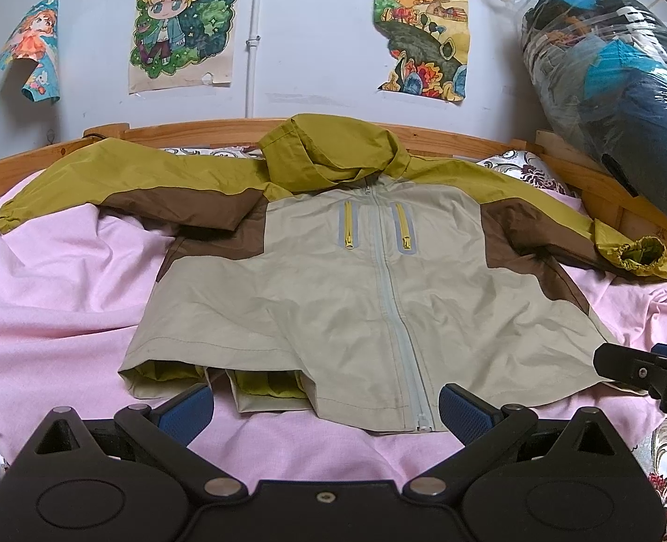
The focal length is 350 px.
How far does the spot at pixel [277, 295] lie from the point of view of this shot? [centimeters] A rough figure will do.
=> 39
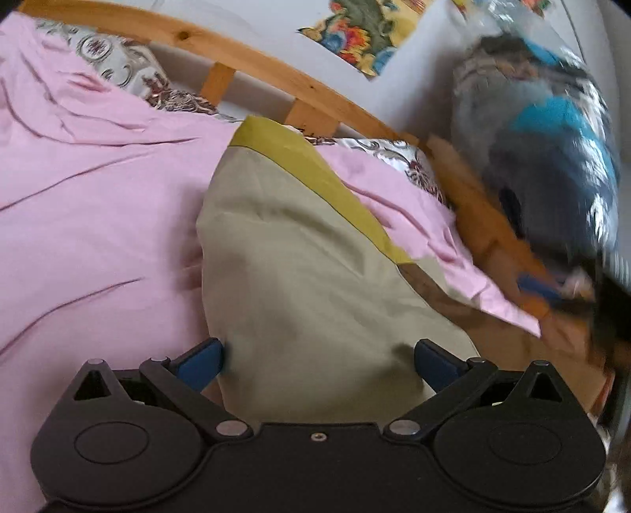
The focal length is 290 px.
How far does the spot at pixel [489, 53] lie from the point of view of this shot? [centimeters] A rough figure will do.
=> 46
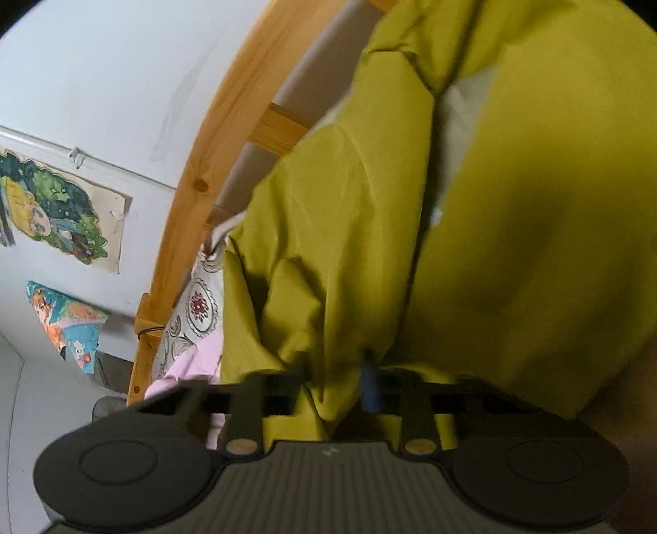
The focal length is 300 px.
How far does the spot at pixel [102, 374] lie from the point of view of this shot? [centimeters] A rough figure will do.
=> 128
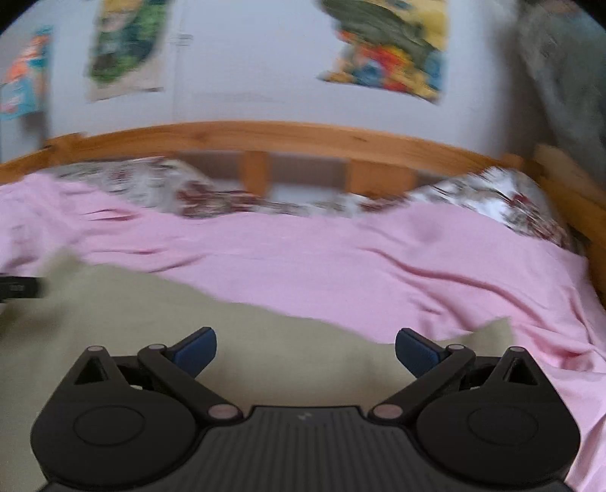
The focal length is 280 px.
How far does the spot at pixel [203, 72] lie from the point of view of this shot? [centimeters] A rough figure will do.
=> 44
